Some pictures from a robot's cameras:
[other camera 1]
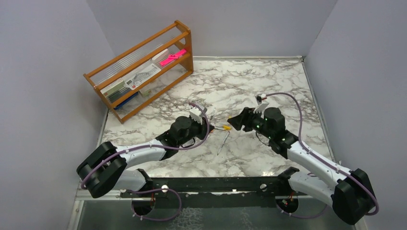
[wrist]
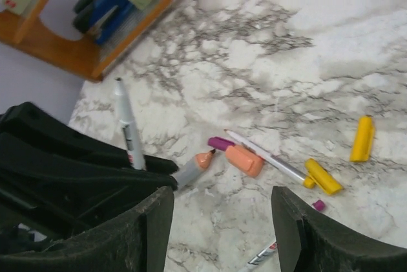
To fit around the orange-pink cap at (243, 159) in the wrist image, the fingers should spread 2.4 cm.
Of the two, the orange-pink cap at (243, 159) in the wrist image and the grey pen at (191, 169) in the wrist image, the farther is the grey pen.
